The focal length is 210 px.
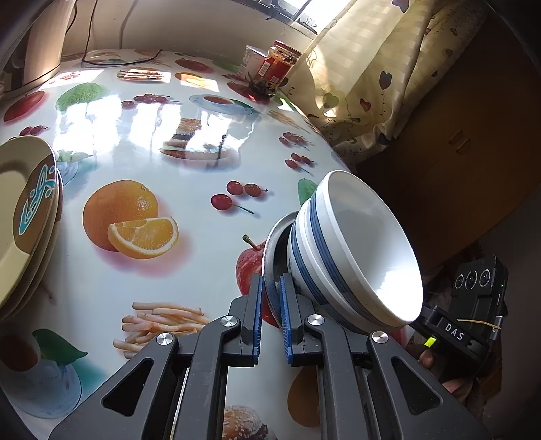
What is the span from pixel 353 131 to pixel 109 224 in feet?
2.346

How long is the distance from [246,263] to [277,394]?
0.358 ft

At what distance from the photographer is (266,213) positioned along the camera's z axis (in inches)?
8.20

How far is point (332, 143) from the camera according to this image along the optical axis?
0.602m

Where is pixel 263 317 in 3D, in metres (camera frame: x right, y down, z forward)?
(-0.004, 0.069, 0.148)

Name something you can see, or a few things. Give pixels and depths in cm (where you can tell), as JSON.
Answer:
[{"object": "curtain", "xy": [365, 78]}, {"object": "wooden cabinet", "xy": [456, 142]}, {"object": "shallow metal dish", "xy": [271, 257], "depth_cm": 12.8}, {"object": "white cup", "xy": [252, 61], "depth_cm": 37.5}, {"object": "red-labelled jar", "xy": [277, 73], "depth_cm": 35.0}]

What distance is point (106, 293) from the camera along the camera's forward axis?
98 mm

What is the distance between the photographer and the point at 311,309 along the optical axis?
0.087 metres

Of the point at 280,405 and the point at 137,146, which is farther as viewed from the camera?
the point at 137,146

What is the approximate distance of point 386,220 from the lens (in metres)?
0.157

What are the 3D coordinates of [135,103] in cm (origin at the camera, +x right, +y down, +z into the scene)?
(-17.6, -16.3, 19.5)

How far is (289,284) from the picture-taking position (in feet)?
0.342

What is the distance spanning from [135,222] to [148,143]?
9.7cm

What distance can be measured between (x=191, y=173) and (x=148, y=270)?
0.103m

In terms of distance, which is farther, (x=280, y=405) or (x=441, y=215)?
(x=441, y=215)

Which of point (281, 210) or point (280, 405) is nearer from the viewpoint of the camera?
point (280, 405)

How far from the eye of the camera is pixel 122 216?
129mm

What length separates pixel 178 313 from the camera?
0.119 meters
